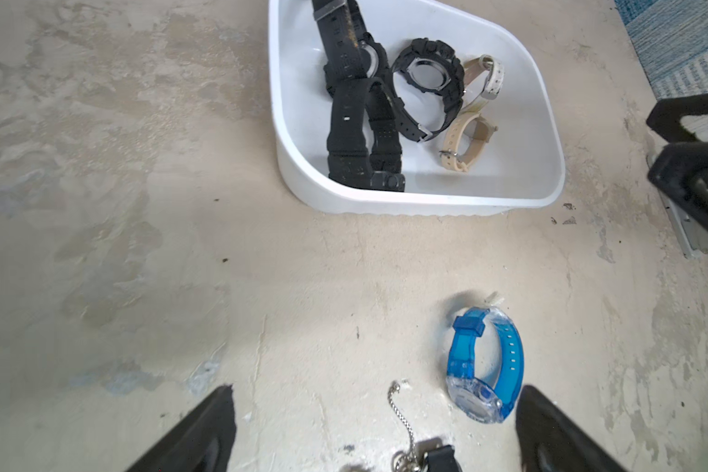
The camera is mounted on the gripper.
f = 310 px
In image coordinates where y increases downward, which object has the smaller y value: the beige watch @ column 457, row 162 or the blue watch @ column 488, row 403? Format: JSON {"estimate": "the beige watch"}
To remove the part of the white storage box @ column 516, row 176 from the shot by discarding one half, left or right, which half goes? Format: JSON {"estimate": "right"}
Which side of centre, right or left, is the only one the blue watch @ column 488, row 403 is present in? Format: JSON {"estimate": "right"}
